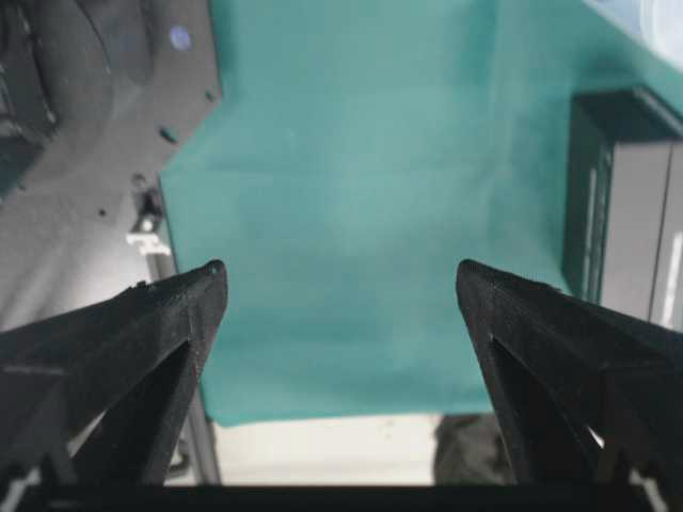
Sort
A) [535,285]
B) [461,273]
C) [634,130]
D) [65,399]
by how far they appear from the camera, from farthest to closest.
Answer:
[634,130] > [461,273] > [535,285] > [65,399]

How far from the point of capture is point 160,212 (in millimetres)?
479

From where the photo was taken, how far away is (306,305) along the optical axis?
1.704ft

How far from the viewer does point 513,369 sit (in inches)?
5.41

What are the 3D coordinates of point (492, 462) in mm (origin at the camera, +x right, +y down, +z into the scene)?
(318, 415, 1331)

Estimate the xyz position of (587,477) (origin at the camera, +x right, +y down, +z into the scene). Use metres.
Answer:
(0.045, 0.040, 0.119)

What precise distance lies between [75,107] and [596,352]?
32.8 cm

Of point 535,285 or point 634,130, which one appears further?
point 634,130

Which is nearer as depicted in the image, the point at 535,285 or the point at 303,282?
the point at 535,285

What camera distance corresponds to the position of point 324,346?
53.9 cm

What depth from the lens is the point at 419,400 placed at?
56.4 centimetres

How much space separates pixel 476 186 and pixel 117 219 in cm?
25.3

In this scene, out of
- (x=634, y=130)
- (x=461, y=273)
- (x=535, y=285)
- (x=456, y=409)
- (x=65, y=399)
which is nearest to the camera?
(x=65, y=399)

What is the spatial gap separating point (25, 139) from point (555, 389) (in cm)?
33.9

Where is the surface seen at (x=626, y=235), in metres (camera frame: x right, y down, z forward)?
(0.171, -0.009, 0.391)

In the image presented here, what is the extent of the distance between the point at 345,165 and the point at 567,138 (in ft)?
0.484

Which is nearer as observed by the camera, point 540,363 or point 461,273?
point 540,363

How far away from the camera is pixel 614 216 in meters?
0.387

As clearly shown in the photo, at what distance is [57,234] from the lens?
1.618ft

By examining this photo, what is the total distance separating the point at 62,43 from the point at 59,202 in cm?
15.8

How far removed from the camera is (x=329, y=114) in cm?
44.1

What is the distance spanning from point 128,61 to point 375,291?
236 millimetres

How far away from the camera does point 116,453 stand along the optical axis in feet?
0.413
